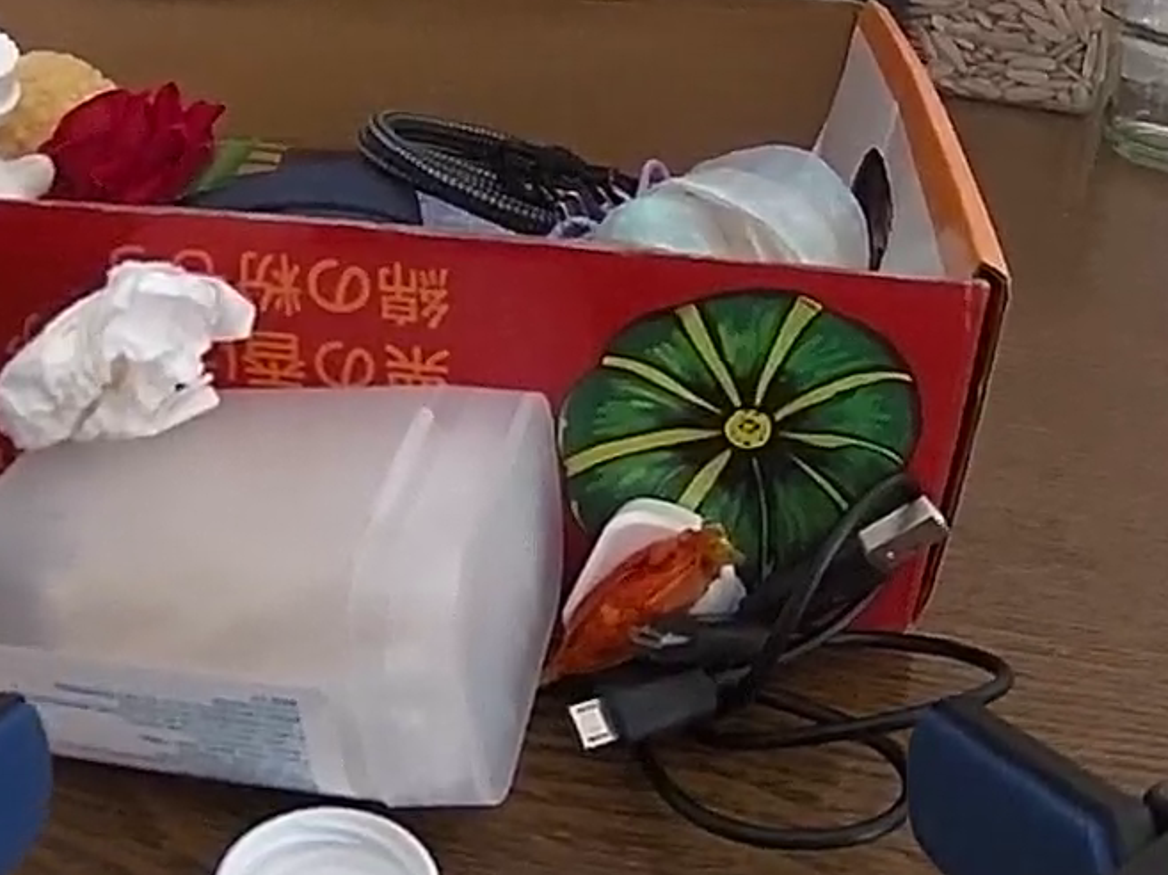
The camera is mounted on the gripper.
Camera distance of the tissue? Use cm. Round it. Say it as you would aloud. Nineteen centimetres.
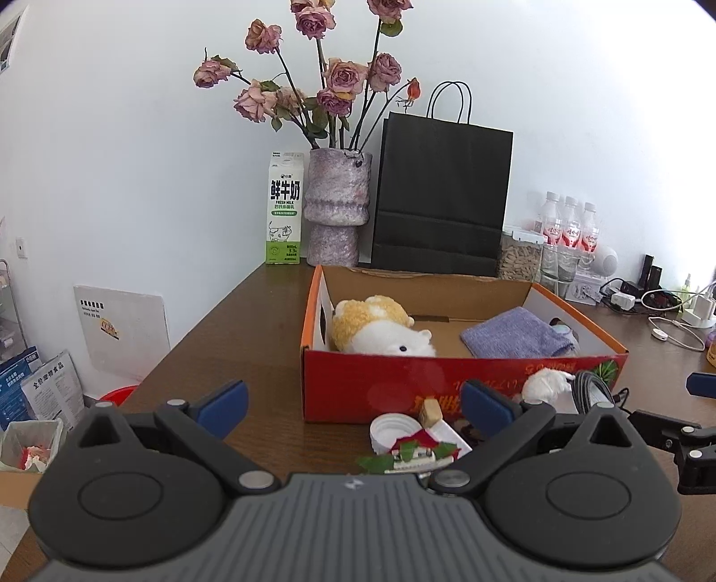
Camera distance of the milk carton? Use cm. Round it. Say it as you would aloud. Sixty-two centimetres.
